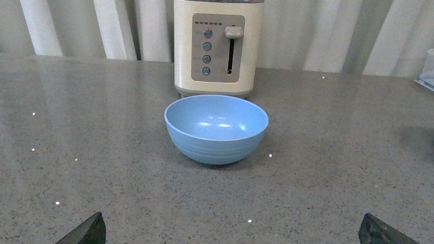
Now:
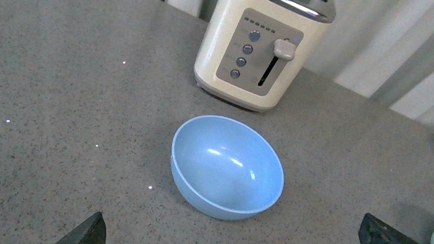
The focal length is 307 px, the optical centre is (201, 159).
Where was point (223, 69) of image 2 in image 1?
[196, 71]
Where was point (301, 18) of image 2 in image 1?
[236, 5]
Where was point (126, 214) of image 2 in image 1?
[143, 182]
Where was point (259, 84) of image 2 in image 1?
[228, 72]
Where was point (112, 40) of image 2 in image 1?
[104, 90]
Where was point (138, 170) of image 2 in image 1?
[146, 156]
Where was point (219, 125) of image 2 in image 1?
[203, 103]
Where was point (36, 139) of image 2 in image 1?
[57, 155]
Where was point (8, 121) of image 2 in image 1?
[32, 150]
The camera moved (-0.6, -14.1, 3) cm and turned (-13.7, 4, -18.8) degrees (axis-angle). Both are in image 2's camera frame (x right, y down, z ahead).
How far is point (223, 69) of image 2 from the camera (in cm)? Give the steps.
In image 1: (196, 71)
Lens distortion: small
Without the rotation = (196, 71) rotated by (13.7, -4, 18.8) degrees = (218, -15)
Disparity in y = -15 - 69 = -84 px
Pixels from centre = -15 - 159 = -174 px
Depth = (focal length * move down - pixels from centre * move ahead) / disparity = (307 * (-14.1) - (-174) * 3) / (-84) = (-4328.7 - (-522)) / (-84) = -3806.7 / (-84) = 45.3 cm
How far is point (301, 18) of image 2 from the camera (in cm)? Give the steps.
In image 1: (236, 5)
Lens distortion: small
Without the rotation = (236, 5) rotated by (13.7, -4, 18.8) degrees = (287, -77)
Disparity in y = -77 - 18 = -95 px
Pixels from centre = -77 - 159 = -236 px
Depth = (focal length * move down - pixels from centre * move ahead) / disparity = (307 * (-14.1) - (-236) * 3) / (-95) = (-4328.7 - (-708)) / (-95) = -3620.7 / (-95) = 38.1 cm
